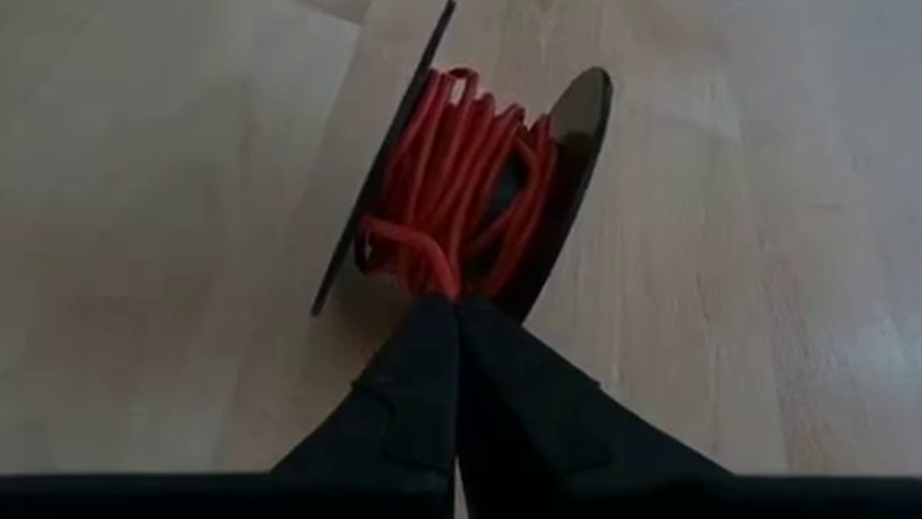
What's the lateral misalignment of the spool at <468, 198> relative to the jaws? Reply in plain English.
Looks like 0.6cm to the right.
Given the gripper's current pointing direction, how far ahead of the fingertips is the spool at <468, 198>? Reply in plain English.
It's 3.7cm.
